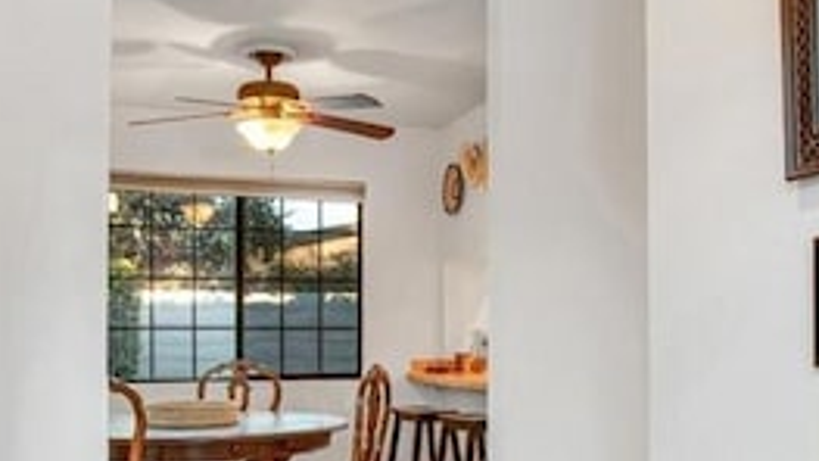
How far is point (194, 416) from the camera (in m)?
4.238
